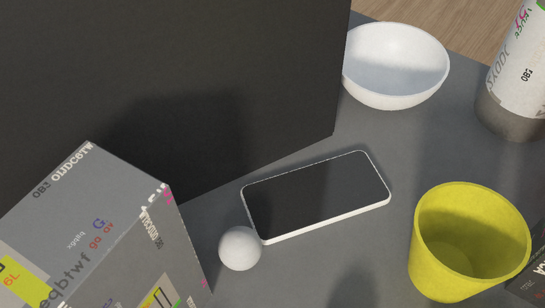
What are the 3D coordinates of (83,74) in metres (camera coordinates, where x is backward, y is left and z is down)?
(-0.292, 0.125, -0.053)

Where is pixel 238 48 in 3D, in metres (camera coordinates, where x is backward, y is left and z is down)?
(-0.341, 0.026, -0.081)

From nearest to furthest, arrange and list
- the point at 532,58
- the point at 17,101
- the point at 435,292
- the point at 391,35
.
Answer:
the point at 17,101 → the point at 435,292 → the point at 532,58 → the point at 391,35

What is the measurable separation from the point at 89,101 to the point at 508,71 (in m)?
0.392

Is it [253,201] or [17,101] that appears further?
[253,201]

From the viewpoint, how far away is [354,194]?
17.63 inches

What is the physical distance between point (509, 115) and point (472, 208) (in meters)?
0.151

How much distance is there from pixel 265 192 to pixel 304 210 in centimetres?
4.4

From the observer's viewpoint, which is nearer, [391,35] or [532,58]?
[532,58]

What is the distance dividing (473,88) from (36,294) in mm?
510

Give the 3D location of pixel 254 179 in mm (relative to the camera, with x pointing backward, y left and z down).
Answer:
(-471, 19, 27)

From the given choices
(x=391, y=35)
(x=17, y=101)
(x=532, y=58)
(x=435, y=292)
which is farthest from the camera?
(x=391, y=35)

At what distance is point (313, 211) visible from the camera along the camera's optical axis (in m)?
0.437

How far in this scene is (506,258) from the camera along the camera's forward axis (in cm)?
35.2

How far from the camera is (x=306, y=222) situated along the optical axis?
0.430m

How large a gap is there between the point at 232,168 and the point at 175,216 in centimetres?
18.3

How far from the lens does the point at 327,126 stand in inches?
19.13

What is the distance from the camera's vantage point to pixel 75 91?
29.8 centimetres

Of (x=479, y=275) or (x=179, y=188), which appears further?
(x=179, y=188)

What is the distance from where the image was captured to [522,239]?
33.9 cm

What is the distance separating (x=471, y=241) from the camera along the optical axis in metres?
0.398

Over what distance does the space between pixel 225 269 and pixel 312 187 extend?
11.9 cm

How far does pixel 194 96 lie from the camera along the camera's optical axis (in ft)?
1.166
